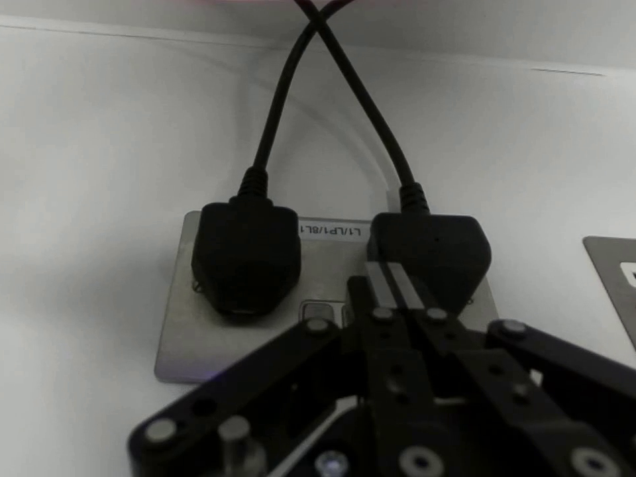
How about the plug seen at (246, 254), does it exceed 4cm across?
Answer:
yes
